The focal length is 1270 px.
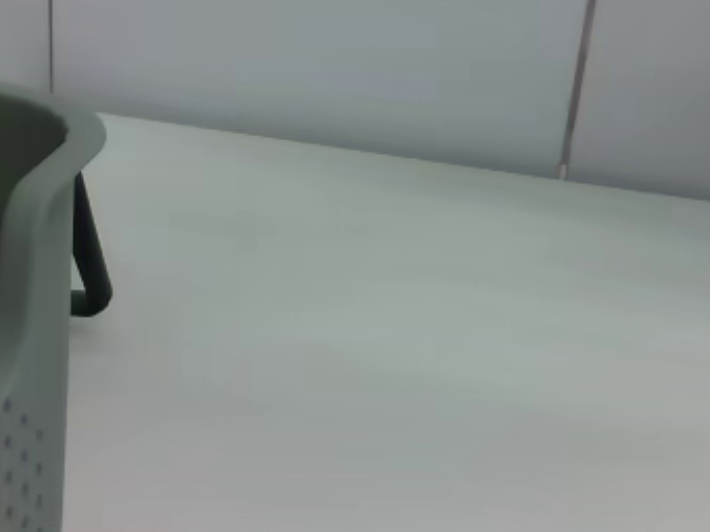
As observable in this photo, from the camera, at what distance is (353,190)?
832mm

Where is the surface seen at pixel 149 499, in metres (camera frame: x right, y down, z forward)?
(-0.081, 0.092, 0.499)

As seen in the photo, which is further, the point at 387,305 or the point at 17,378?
the point at 387,305

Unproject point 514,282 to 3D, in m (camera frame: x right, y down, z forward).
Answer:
(0.089, 0.009, 0.719)

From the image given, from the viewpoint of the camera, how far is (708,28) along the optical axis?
845mm

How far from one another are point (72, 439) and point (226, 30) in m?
0.452

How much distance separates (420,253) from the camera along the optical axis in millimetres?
748

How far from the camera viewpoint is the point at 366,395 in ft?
1.933

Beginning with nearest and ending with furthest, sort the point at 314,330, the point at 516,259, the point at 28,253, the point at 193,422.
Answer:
the point at 28,253 → the point at 193,422 → the point at 314,330 → the point at 516,259

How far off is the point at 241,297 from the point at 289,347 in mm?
59

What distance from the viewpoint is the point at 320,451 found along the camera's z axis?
54.3cm

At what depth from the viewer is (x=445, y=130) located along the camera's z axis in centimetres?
90.7

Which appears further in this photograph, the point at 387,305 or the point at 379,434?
the point at 387,305

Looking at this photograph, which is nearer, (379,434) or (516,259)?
(379,434)

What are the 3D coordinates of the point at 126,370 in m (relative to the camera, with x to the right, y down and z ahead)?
(-0.107, 0.049, 0.590)

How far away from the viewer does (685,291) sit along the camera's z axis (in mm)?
733

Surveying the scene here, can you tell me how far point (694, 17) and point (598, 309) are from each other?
25.4 cm

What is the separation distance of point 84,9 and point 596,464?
1.816 feet

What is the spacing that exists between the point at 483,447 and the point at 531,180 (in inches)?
13.99

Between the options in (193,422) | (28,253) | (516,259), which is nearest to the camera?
(28,253)

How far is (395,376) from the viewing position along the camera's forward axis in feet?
1.995

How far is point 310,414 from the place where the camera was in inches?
22.47

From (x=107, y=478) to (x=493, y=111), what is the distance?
47.4 centimetres
